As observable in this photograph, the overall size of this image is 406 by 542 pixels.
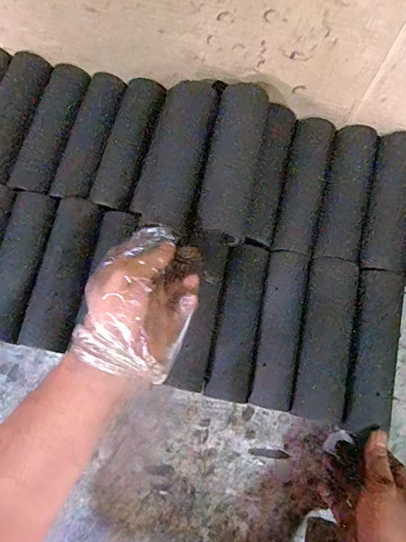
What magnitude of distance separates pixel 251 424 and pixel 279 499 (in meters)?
0.082

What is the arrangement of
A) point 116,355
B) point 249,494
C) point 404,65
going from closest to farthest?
1. point 116,355
2. point 404,65
3. point 249,494

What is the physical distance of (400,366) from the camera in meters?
0.502

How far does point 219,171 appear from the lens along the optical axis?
0.480 metres

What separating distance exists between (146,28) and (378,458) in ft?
1.649

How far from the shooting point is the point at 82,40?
1.606ft

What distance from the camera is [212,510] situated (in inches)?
18.35

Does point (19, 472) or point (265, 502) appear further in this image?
point (265, 502)

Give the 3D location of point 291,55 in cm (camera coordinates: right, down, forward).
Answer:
(9.5, -23.1, 45.3)

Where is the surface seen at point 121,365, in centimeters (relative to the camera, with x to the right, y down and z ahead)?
(-6.7, 7.7, 34.7)

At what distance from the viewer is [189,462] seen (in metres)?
0.478

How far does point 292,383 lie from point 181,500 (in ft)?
0.580

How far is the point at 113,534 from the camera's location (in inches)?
18.06

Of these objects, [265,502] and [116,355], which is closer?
[116,355]

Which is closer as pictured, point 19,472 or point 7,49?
point 19,472

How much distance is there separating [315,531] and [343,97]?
18.91 inches

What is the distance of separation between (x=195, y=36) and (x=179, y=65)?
4.9 cm

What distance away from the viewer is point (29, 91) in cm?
54.7

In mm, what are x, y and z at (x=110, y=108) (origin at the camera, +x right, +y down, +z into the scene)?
(-120, -209, 544)

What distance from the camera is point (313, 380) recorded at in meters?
0.467

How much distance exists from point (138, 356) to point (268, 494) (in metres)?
0.244

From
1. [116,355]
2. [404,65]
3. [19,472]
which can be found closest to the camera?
[19,472]

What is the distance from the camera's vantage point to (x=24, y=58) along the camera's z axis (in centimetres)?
54.9
